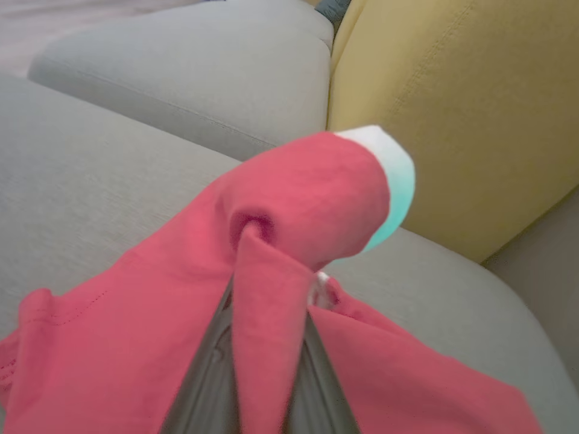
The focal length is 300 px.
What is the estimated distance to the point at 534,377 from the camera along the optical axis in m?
0.279

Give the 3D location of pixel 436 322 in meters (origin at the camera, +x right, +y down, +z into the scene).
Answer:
(0.132, 0.096, 0.274)

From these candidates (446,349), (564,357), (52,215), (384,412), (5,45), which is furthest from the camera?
(5,45)

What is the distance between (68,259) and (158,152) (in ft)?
0.538

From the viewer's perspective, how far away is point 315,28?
1.556 meters

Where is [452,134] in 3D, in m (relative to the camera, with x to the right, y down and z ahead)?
(0.210, -0.106, 0.416)

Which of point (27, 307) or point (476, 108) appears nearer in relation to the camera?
point (27, 307)

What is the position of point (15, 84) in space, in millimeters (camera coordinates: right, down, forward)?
(-317, -157, 317)

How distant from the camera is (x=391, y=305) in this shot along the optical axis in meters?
0.264

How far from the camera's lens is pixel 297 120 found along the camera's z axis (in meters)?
0.592

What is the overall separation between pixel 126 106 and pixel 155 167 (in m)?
0.281

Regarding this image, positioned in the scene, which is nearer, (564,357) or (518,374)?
(518,374)

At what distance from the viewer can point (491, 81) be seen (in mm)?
375

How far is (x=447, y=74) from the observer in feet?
1.255

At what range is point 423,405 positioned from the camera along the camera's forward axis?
0.165 metres

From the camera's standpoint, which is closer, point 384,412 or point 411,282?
point 384,412

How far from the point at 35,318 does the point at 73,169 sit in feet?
0.498

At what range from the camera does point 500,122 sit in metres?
0.398

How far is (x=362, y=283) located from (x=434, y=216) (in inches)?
10.97

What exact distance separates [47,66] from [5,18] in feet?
4.685

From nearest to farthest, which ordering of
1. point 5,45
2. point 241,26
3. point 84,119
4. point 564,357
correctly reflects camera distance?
point 84,119 < point 564,357 < point 241,26 < point 5,45

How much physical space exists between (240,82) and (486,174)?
17.56 inches

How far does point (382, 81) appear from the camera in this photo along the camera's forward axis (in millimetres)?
463
